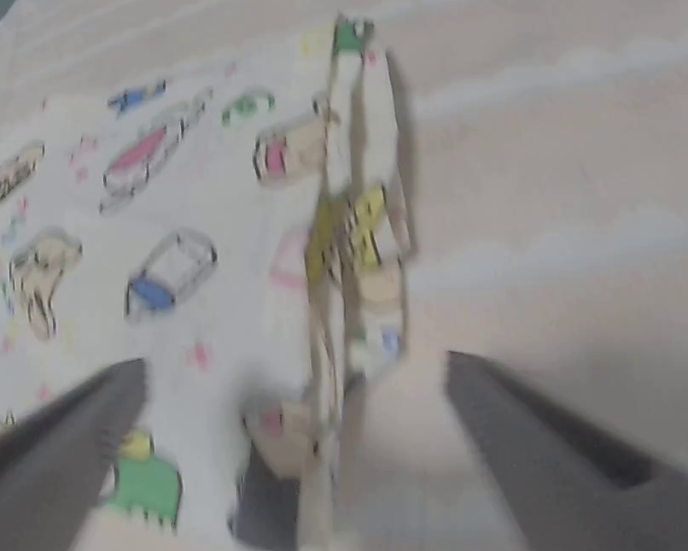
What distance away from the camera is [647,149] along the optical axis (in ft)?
0.475

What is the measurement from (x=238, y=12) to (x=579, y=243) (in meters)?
0.260

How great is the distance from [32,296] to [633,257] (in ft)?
0.732

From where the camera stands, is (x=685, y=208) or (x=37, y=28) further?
(x=37, y=28)

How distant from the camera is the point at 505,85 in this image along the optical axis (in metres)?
0.175

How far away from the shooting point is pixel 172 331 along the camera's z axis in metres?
0.135

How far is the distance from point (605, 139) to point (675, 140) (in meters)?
0.027

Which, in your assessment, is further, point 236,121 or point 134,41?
point 134,41

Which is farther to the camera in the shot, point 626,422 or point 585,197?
point 585,197

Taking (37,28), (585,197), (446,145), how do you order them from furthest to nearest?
(37,28), (446,145), (585,197)

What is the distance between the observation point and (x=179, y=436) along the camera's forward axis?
0.122 metres

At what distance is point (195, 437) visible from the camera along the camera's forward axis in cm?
12.1

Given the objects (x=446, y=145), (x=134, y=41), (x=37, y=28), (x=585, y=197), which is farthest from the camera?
(x=37, y=28)

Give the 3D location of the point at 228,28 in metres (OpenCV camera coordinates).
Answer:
(-0.077, -0.164, 0.261)

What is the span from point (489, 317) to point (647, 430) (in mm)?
59

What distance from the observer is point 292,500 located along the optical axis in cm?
11.8

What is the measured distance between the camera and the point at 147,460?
122 millimetres

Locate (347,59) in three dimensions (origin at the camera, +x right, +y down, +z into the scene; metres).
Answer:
(0.003, -0.085, 0.162)

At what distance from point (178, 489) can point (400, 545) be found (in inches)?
2.57

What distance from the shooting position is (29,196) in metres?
0.182

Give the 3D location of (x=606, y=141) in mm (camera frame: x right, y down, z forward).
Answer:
(101, -44, 152)

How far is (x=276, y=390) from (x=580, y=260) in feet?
0.339

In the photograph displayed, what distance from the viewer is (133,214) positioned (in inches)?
6.21
